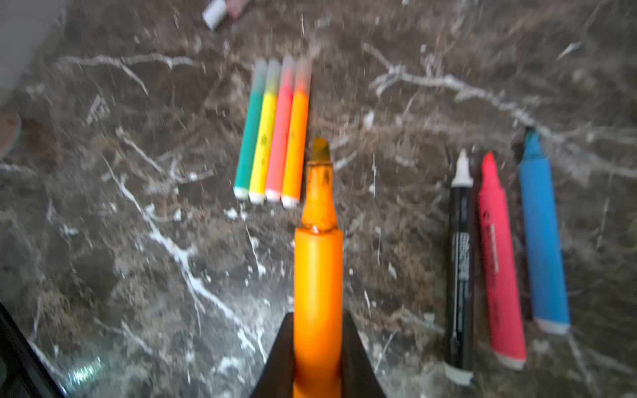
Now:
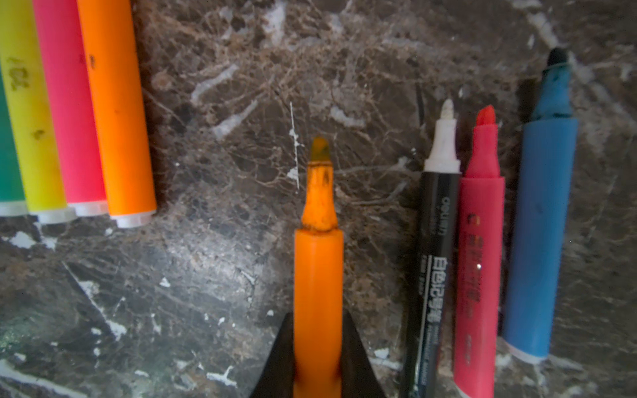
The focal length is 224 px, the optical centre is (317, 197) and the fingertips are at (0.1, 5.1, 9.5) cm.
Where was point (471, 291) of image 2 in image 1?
[492, 265]
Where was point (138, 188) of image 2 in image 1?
[295, 185]
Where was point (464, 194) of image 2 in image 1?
[479, 201]
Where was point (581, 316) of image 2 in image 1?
[615, 314]
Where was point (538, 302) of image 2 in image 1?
[552, 280]
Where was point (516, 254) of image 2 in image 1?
[528, 245]
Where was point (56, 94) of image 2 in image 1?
[274, 146]
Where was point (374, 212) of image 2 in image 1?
[421, 213]
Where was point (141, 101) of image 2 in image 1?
[303, 150]
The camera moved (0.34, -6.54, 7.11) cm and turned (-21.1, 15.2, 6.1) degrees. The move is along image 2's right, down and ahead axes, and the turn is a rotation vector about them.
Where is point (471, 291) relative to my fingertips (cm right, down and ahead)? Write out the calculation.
In image 1: (492, 265)
Lens distortion: small
With the camera's turn undone = (492, 265) rotated by (21.1, -15.2, -6.1) degrees = (409, 164)
Parallax in y = 164 - 291 = -127 px
Pixels from centre = 164 - 197 = -33 px
Depth = (focal length × move down - pixels from centre × move ahead) / parallax = (224 × (-6.54) - (-33) × 7.11) / (-127) = (-1464.96 - (-234.63)) / (-127) = -1230.33 / (-127) = 9.7 cm
Right of the camera ≈ 6.8 cm
Down from the camera ≈ 3.7 cm
From the fingertips = (right, down, depth) - fingertips = (6.8, 3.7, 9.7) - (0.1, 5.1, 9.5) = (6.7, -1.4, 0.2) cm
Between the fingers? no
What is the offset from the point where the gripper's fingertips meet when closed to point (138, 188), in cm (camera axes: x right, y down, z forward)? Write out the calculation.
In image 1: (295, 185)
Lens distortion: small
With the camera's turn undone = (295, 185) rotated by (21.1, -15.2, -6.1) degrees = (220, 99)
Parallax in y = 99 - 188 = -89 px
Pixels from centre = 99 - 197 = -98 px
Depth = (focal length × move down - pixels from centre × move ahead) / parallax = (224 × (-6.54) - (-98) × 7.11) / (-89) = (-1464.96 - (-696.78)) / (-89) = -768.18 / (-89) = 8.6 cm
Right of the camera = (x - centre x) × depth / focal length = (138 - 317) × 8.6 / 224 = -6.9 cm
Down from the camera = (y - centre y) × depth / focal length = (188 - 197) × 8.6 / 224 = -0.3 cm
From the fingertips = (right, down, depth) - fingertips = (-6.9, -0.3, 8.6) - (0.1, 5.1, 9.5) = (-7.0, -5.4, -0.9) cm
Between the fingers? no
